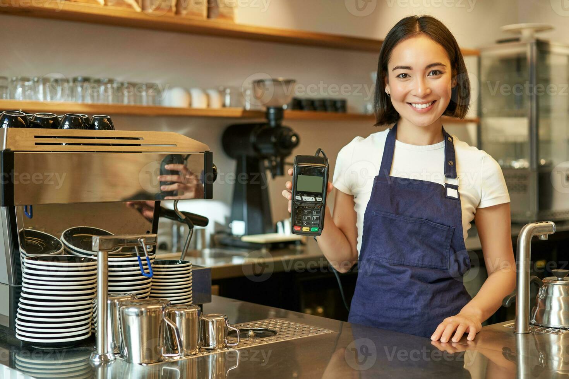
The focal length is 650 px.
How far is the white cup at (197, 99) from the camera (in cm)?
307.4
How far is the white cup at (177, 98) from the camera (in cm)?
302.3
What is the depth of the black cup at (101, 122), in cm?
149.6
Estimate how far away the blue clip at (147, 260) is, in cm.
129.0
